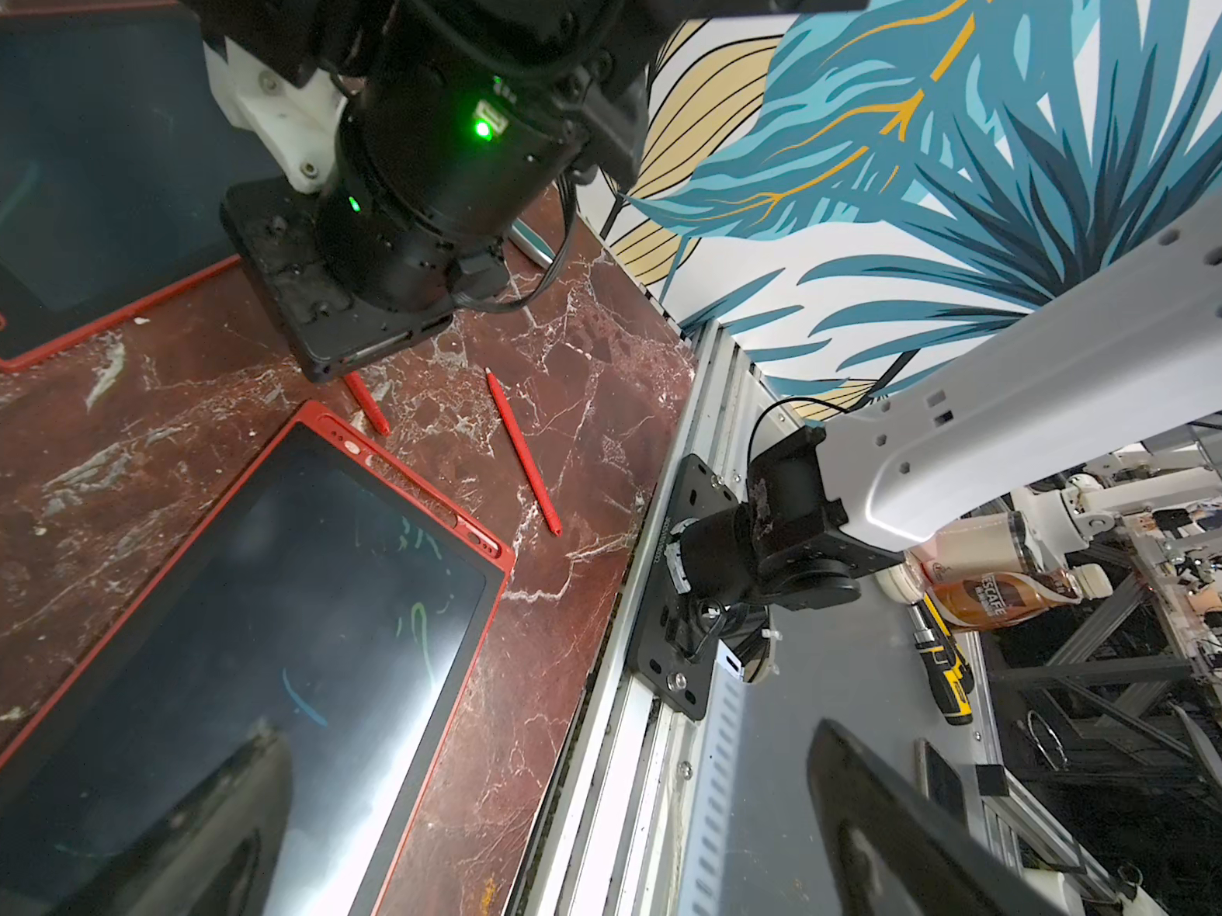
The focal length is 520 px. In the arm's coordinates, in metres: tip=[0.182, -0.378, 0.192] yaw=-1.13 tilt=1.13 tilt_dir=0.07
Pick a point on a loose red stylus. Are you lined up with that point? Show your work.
Loose red stylus: pixel (522, 453)
Going straight down, the gripper lands at: (289, 761)
Gap right in the picture ≈ 0.108 m
Gap up in the picture ≈ 0.172 m
Picture right, in the arm's axes = (cos(yaw), sin(yaw)) = (cos(-1.13), sin(-1.13)) = (0.427, -0.904)
Picture up, in the arm's axes = (-sin(yaw), cos(yaw)) = (0.904, 0.427)
Move = gap right × picture right + gap up × picture up = 0.108 × (0.427, -0.904) + 0.172 × (0.904, 0.427) = (0.202, -0.024) m
Goal = tip + move = (0.182, -0.378) + (0.202, -0.024) = (0.384, -0.402) m
Length of the move = √(0.202² + (-0.024)²) = 0.203 m
Lined up (within 0.02 m)? 0.203 ≥ 0.02, so no
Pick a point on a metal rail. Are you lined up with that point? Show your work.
Metal rail: pixel (620, 710)
Going straight down, the gripper lands at: (289, 761)
Gap right in the picture ≈ 0.194 m
Gap up in the picture ≈ 0.029 m
Picture right, in the arm's axes = (cos(yaw), sin(yaw)) = (cos(-1.13), sin(-1.13)) = (0.427, -0.904)
Picture up, in the arm's axes = (-sin(yaw), cos(yaw)) = (0.904, 0.427)
Move = gap right × picture right + gap up × picture up = 0.194 × (0.427, -0.904) + 0.029 × (0.904, 0.427) = (0.109, -0.163) m
Goal = tip + move = (0.182, -0.378) + (0.109, -0.163) = (0.291, -0.541) m
Length of the move = √(0.109² + (-0.163)²) = 0.196 m
Lined up (within 0.02 m)? 0.196 ≥ 0.02, so no
